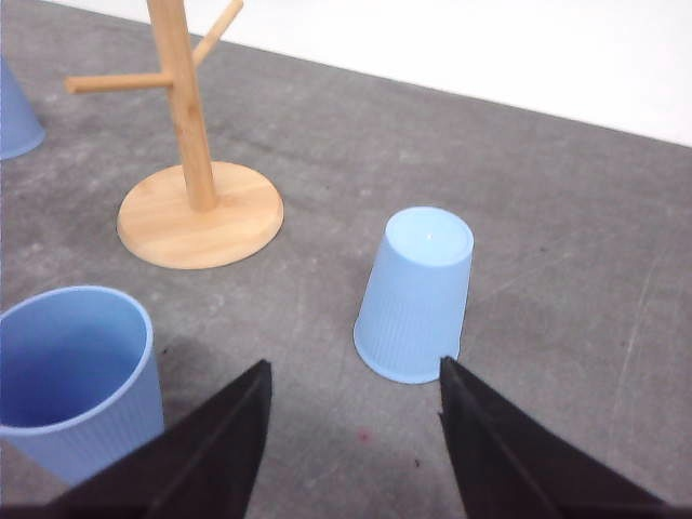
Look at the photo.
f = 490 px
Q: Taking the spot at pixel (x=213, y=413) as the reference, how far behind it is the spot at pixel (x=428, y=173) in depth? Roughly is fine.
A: 0.46 metres
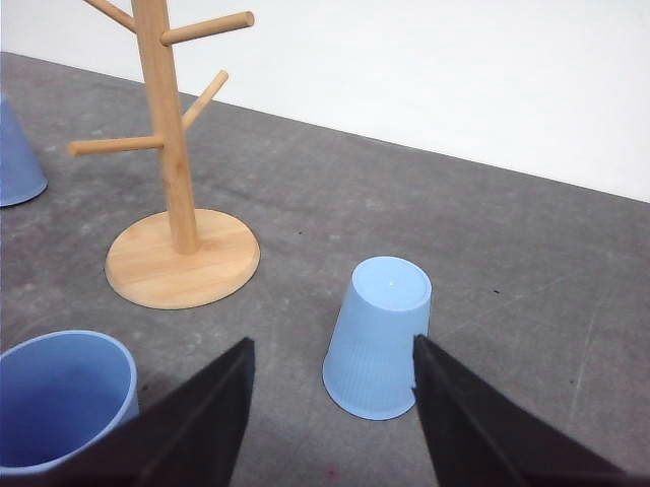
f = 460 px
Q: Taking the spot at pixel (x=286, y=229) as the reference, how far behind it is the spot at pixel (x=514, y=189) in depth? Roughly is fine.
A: 0.12 metres
